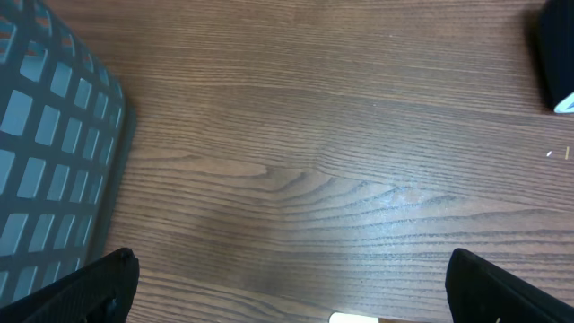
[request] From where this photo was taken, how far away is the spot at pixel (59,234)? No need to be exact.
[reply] About 22 cm.
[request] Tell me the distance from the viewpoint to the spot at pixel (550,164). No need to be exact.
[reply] Close to 28 cm.
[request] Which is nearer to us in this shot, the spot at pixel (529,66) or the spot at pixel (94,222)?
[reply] Pretty sure it's the spot at pixel (94,222).
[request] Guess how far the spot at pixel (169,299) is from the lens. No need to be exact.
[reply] Somewhere near 28 cm.
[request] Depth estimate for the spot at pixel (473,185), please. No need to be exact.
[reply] Its depth is about 28 cm.
